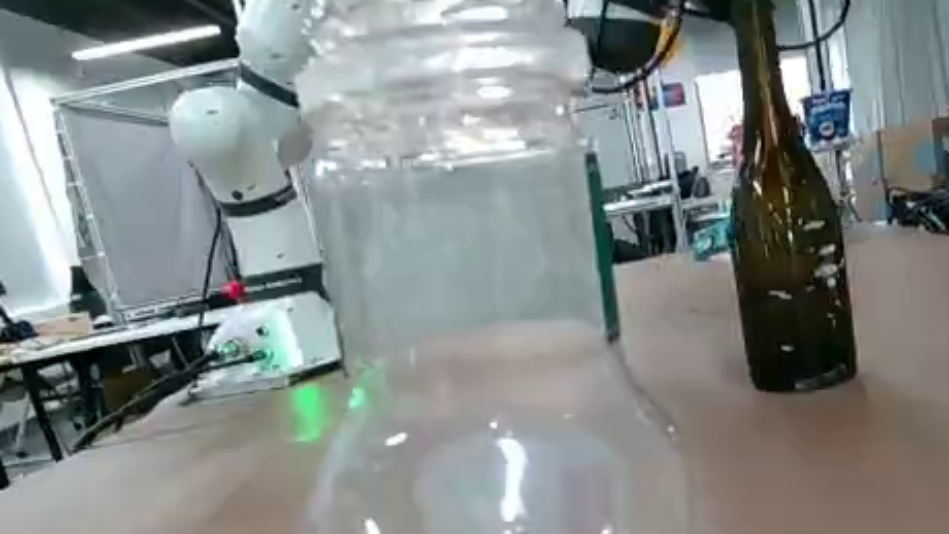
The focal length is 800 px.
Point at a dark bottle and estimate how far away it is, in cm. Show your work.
Pixel: (787, 246)
Edges: (735, 199), (825, 186)
Size in the image = sqrt((825 - 735)^2 + (199 - 186)^2) = 91 px
True size ≈ 6.7 cm
Distance from the camera = focal length * true size / size in the image = 800 * 6.7 / 91 = 58.9 cm
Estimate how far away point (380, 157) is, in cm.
9.9
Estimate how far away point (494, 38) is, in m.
0.101
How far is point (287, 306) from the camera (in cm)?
109.5
